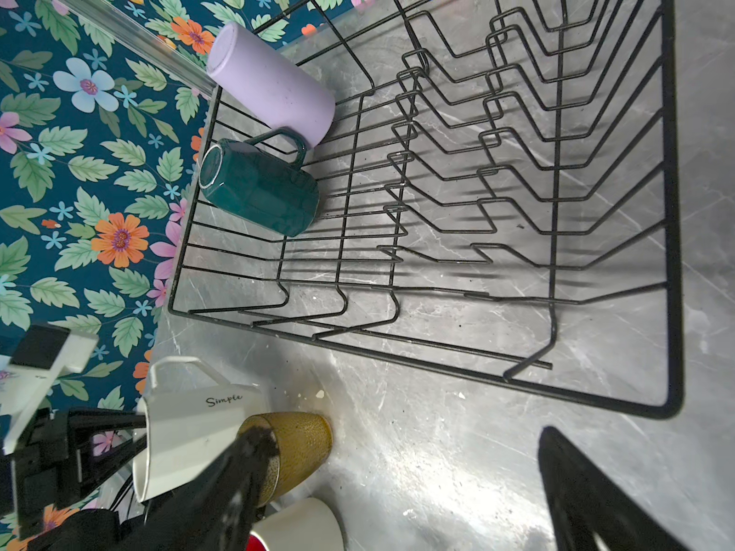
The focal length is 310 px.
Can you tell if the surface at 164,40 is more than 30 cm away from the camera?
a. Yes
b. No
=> a
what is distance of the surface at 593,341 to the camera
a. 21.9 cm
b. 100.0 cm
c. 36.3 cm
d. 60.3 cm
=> a
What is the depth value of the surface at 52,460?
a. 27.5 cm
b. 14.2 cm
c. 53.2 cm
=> a
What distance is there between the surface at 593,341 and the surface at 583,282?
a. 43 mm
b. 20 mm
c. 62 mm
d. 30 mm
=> a
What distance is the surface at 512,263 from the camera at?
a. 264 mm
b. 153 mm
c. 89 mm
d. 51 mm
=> a
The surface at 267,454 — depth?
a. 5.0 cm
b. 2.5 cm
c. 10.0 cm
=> c
